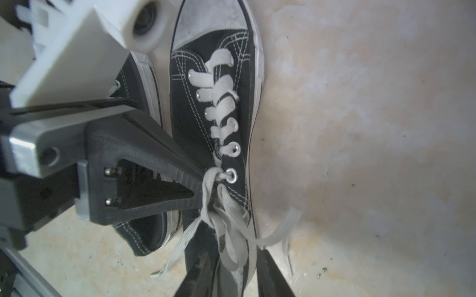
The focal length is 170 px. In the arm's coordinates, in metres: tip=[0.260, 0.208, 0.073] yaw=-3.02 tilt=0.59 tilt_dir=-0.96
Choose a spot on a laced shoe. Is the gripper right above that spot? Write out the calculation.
Laced shoe: pixel (227, 102)
Going straight down, the gripper lands at: (256, 217)
Offset right in the picture ~ -0.010 m
Offset up in the picture ~ 0.084 m
Picture right, in the arm's axes = (cos(yaw), sin(yaw)) = (cos(-3.02), sin(-3.02)) = (-0.993, -0.121)
Picture up, in the arm's axes = (-sin(yaw), cos(yaw)) = (0.121, -0.993)
Move = offset right * picture right + offset up * picture up = -0.010 * (-0.993, -0.121) + 0.084 * (0.121, -0.993) = (0.020, -0.082) m
Target = tip + move = (0.260, 0.208) + (0.020, -0.082) = (0.280, 0.126) m
Length of the move = sqrt(0.020**2 + (-0.082)**2) = 0.084 m
Lined up (within 0.02 m)? 0.084 >= 0.02, so no
